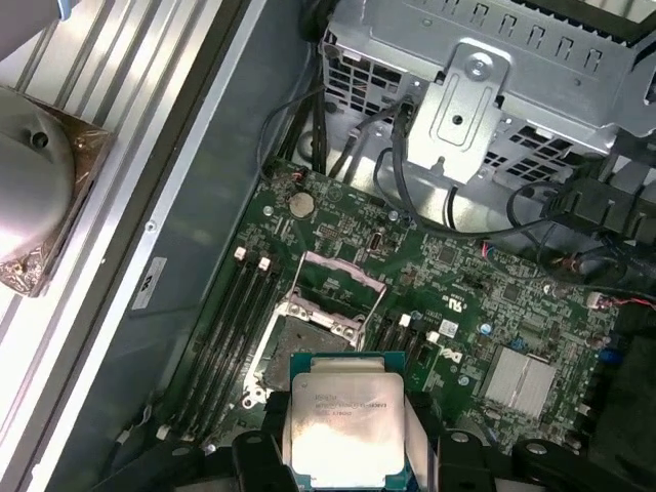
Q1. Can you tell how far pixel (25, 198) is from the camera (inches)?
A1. 12.1

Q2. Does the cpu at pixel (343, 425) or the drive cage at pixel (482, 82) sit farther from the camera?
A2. drive cage

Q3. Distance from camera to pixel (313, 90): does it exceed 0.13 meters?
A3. yes

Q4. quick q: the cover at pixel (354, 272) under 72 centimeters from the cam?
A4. yes

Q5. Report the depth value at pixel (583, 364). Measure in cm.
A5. 31.6

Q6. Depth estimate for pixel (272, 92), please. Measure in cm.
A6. 28.0

